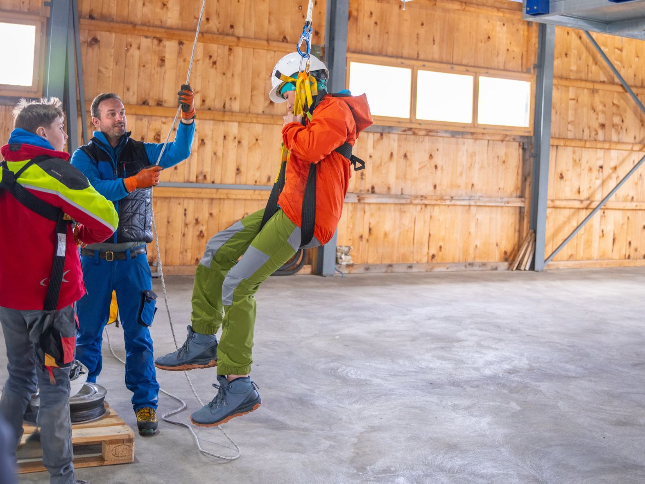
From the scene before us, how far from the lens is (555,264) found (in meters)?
13.9

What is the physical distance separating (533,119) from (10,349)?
1188 centimetres

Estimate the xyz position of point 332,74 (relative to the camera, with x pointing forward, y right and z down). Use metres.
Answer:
(11.51, 0.17, -2.75)

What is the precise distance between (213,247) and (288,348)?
3.18 m

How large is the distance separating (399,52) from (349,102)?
356 inches

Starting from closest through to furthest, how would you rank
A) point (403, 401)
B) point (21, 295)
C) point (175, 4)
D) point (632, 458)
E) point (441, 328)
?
1. point (21, 295)
2. point (632, 458)
3. point (403, 401)
4. point (441, 328)
5. point (175, 4)

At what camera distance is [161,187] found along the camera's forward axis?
10.7m

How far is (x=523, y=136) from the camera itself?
1351 cm

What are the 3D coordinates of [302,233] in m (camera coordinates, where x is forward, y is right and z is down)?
(3.63, -0.11, -0.04)

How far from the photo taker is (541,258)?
537 inches

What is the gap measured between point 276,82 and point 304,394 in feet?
8.82

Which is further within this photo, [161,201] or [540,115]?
[540,115]

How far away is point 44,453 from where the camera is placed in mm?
3324

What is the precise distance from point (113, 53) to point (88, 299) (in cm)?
686

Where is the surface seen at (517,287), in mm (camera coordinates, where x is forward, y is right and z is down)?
(11528, 3216, 742)

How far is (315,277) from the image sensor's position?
11572 mm

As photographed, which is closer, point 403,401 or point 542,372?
point 403,401

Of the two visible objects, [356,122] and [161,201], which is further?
[161,201]

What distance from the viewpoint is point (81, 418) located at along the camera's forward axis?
4.18m

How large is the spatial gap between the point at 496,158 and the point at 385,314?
18.8ft

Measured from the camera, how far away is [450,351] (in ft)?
23.2

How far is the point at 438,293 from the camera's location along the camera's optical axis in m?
10.6

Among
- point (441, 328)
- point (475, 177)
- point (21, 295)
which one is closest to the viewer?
point (21, 295)
